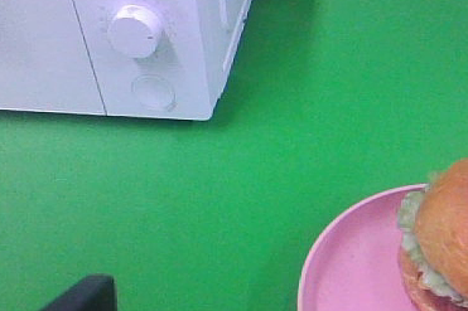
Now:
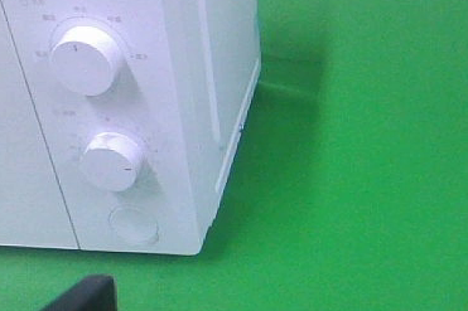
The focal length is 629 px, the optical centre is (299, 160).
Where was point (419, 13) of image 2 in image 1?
out of view
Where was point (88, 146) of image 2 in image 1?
[115, 17]
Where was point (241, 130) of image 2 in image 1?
[245, 20]
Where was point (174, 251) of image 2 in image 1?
[189, 116]
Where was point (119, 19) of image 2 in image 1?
out of view
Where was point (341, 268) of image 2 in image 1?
[332, 135]
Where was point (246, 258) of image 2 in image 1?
[250, 126]
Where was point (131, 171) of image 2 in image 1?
[153, 40]
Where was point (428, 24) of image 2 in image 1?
out of view
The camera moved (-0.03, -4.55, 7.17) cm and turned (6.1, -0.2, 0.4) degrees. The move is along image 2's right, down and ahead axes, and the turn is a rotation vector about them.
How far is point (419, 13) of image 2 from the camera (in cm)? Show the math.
In image 1: out of view, so can't triangulate
Depth ~ 81.1 cm
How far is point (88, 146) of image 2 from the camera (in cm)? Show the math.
In image 1: (115, 17)
Lens distortion: small
With the camera's turn undone = (115, 17) rotated by (-6.1, 0.2, -0.4) degrees = (120, 87)
Parallax in y = 87 - 146 = -59 px
Pixels from centre = 87 - 160 = -73 px
Depth = (focal length * move down - pixels from centre * move ahead) / parallax = (629 * (-4.55) - (-73) * 7.17) / (-59) = (-2861.95 - (-523.41)) / (-59) = -2338.54 / (-59) = 39.6 cm
